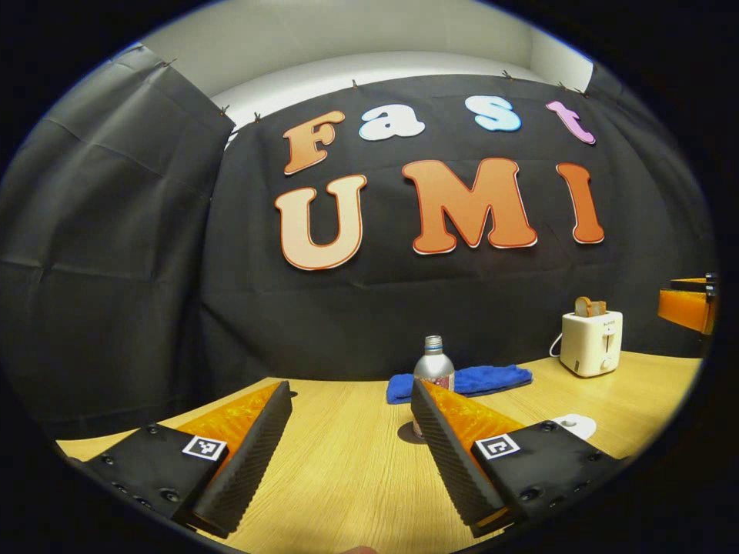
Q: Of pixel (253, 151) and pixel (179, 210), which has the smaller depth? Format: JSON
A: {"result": "pixel (179, 210)"}
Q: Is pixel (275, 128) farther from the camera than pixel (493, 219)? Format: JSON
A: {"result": true}
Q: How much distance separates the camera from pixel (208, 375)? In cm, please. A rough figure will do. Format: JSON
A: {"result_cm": 66}
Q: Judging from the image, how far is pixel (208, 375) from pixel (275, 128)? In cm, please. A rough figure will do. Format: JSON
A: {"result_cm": 117}
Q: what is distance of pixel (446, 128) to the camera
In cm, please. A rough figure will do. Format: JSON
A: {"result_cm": 62}
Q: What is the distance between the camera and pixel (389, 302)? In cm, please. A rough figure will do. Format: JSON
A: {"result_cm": 62}
